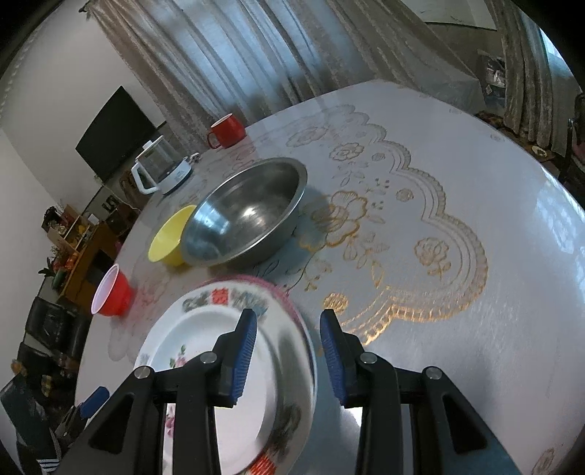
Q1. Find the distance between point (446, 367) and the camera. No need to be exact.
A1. about 4 in

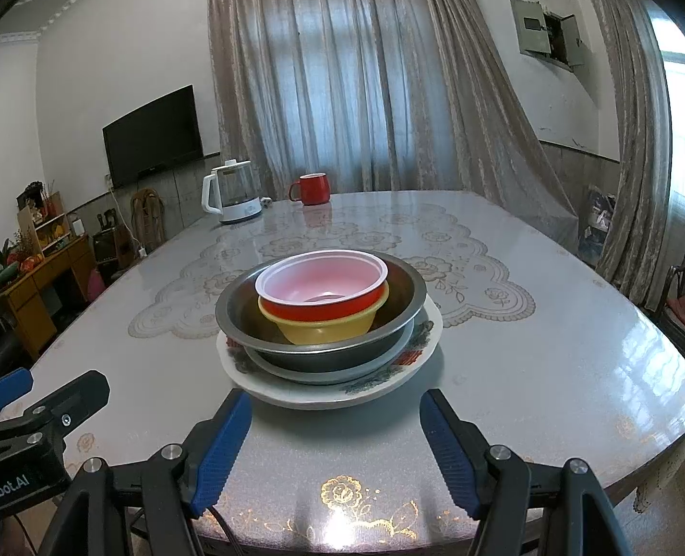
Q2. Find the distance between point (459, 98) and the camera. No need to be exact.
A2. about 60 in

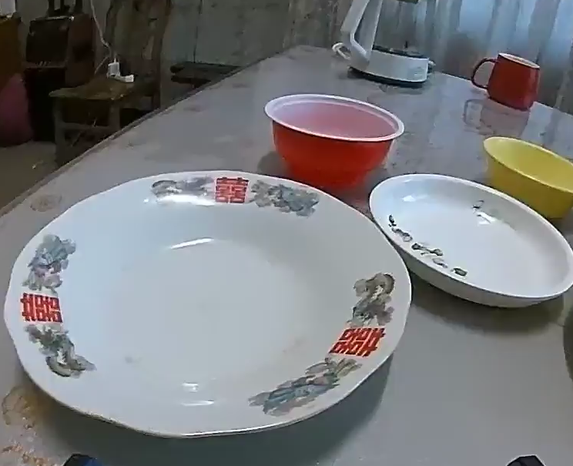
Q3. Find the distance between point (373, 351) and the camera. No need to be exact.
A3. about 7 in

